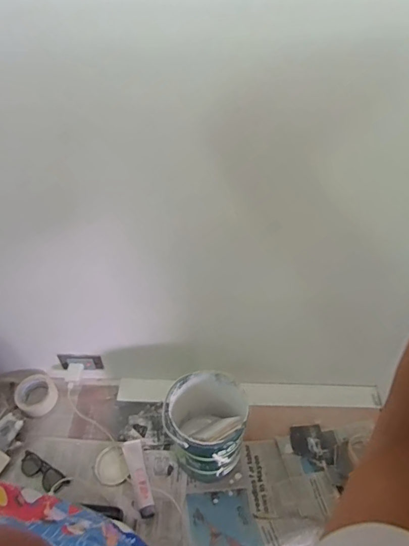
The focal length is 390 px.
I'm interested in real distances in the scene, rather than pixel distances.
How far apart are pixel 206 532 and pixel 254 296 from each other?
51.9cm

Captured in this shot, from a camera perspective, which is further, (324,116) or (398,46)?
(324,116)

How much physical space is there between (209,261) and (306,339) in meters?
0.318

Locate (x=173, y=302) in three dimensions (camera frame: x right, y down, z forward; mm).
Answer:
(-78, 74, 999)

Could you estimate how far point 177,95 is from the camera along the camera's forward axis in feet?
2.160

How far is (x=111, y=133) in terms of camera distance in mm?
720

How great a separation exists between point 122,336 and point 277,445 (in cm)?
48.8

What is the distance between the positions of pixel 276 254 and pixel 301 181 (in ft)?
0.580

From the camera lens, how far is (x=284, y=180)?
2.506ft

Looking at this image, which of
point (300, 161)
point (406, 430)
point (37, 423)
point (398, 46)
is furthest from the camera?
point (37, 423)

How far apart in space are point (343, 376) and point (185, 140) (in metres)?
0.703

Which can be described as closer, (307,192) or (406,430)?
(406,430)

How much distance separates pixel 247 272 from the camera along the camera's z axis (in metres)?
0.908

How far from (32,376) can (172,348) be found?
39.6 centimetres

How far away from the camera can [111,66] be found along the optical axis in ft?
2.014

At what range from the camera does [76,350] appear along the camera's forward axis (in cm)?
105.8

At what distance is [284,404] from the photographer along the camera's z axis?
1060mm

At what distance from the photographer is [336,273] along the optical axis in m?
0.860

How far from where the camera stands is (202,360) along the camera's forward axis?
1.064m

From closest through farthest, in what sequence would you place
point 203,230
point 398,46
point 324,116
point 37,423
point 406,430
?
point 406,430
point 398,46
point 324,116
point 203,230
point 37,423

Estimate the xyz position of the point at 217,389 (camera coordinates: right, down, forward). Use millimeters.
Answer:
(31, 265, 890)

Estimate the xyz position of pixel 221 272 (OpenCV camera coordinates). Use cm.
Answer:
(4.0, -0.1, 92.0)

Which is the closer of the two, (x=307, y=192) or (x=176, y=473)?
(x=307, y=192)
